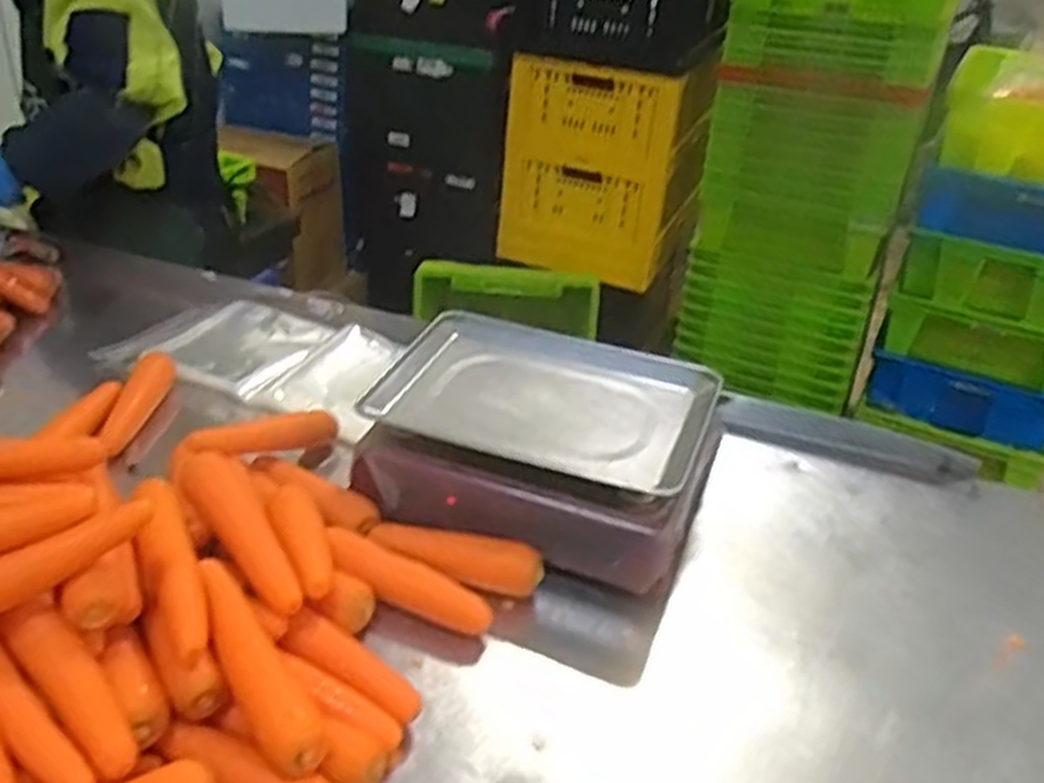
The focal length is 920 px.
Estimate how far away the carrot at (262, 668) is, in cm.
69.2
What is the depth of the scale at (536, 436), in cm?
99.0
